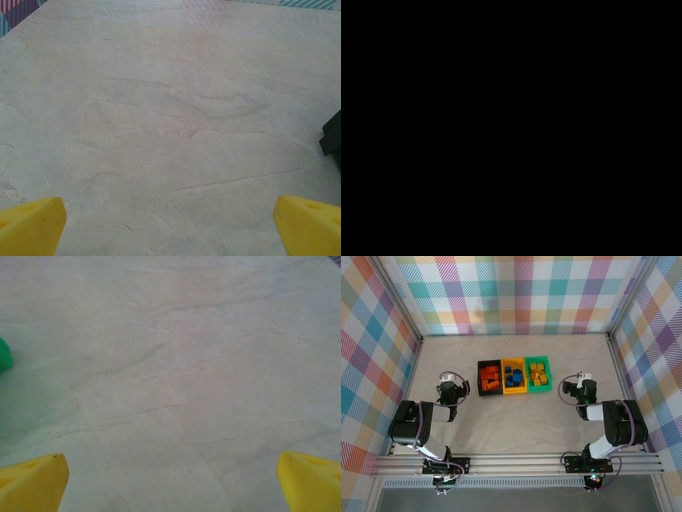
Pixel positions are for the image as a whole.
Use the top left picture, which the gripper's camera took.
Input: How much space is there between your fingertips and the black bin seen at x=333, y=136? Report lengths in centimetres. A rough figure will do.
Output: 15 cm
